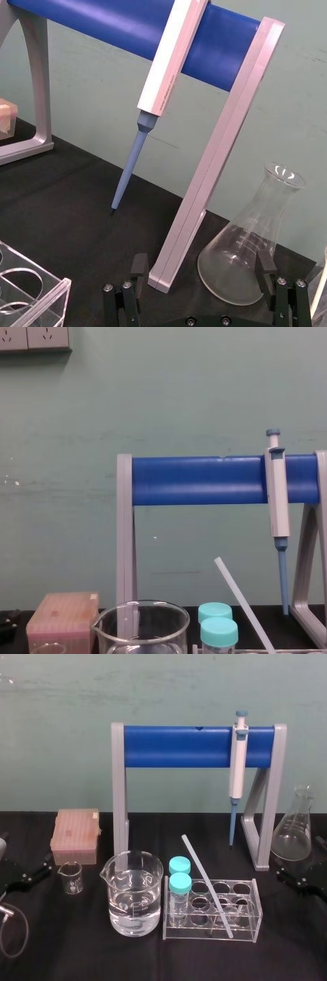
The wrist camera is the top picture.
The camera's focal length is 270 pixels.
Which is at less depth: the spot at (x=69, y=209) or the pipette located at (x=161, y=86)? the pipette located at (x=161, y=86)
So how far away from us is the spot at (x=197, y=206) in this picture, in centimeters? approximately 25.5 centimeters
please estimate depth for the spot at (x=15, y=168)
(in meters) approximately 0.391 meters
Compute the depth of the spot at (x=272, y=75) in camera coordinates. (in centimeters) approximately 55.7 centimeters
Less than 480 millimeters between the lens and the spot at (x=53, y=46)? no
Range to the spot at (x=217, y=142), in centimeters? approximately 24.3 centimeters
